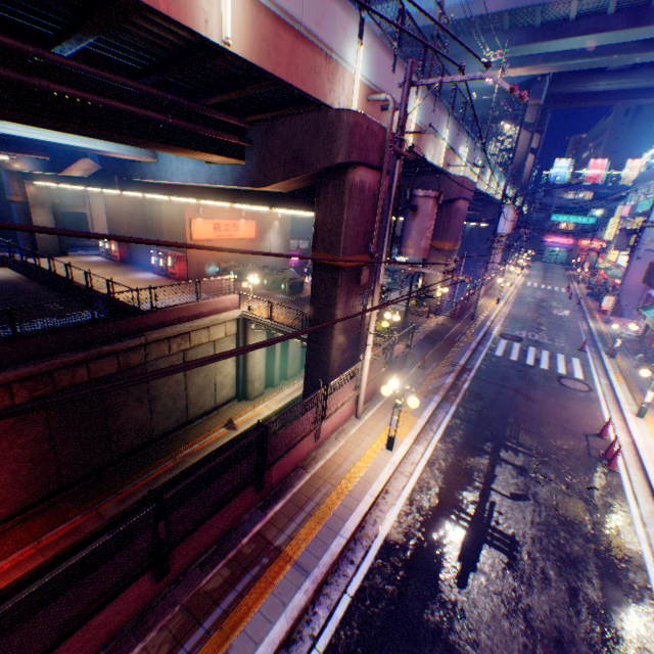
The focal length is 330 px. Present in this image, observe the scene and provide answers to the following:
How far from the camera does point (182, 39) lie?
22.5ft

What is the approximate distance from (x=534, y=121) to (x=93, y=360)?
55203mm

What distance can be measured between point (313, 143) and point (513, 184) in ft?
152

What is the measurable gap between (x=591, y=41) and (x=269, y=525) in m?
45.7

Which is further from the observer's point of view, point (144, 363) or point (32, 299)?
point (32, 299)

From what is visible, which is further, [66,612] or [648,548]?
[648,548]

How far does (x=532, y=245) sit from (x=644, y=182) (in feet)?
146

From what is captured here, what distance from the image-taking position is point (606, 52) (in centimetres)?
3241

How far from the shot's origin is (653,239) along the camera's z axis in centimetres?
2639

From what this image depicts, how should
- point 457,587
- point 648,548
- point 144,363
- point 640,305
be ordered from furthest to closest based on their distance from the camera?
point 640,305, point 144,363, point 648,548, point 457,587

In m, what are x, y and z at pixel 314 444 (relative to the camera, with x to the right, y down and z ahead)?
(-0.36, 3.33, 9.30)

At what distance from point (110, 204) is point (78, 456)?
24.4 metres

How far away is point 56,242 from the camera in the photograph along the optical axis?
28969 mm

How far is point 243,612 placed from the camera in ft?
18.3

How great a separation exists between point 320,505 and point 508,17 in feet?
143

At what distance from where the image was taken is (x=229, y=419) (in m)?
20.0

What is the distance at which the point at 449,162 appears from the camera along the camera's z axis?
1981 cm

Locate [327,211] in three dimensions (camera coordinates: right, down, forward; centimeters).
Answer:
(2, -386, 1088)

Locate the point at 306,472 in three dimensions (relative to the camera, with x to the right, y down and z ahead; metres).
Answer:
(-0.55, 3.84, 8.62)

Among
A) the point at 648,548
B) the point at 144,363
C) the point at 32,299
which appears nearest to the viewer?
the point at 648,548

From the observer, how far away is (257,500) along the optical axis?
7.54m

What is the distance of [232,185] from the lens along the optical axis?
40.1 feet
